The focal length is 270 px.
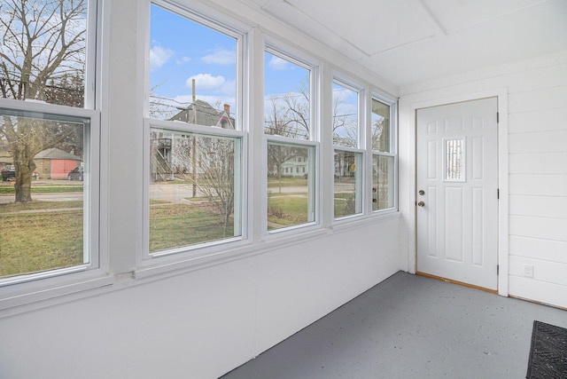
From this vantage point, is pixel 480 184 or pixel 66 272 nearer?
pixel 66 272

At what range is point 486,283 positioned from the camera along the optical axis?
10.1ft

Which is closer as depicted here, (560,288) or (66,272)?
(66,272)

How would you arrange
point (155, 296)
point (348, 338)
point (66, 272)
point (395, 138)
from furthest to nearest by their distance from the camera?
point (395, 138), point (348, 338), point (155, 296), point (66, 272)

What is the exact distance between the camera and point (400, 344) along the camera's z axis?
2107 millimetres

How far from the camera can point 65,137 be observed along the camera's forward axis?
49.8 inches

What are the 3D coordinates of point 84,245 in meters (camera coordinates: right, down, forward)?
(-0.96, 0.27, 1.32)

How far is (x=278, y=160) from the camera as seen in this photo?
7.27 feet

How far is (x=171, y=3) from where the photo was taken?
5.14 ft

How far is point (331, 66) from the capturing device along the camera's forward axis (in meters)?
2.61

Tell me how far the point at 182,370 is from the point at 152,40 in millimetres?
1881

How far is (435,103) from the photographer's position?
338cm

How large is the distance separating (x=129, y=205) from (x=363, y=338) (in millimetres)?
1971

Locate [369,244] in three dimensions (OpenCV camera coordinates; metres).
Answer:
(0.99, 0.63, 3.13)

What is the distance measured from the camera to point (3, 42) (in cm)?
114

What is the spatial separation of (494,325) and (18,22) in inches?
147

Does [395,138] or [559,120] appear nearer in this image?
[559,120]

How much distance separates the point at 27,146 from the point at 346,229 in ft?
7.96

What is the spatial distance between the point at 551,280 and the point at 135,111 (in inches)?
153

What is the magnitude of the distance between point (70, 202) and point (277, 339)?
1.66 m

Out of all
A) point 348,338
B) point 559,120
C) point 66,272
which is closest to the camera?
point 66,272

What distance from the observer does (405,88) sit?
11.9 ft

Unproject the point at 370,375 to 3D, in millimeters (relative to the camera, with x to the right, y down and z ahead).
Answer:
(573, 1216, 1798)
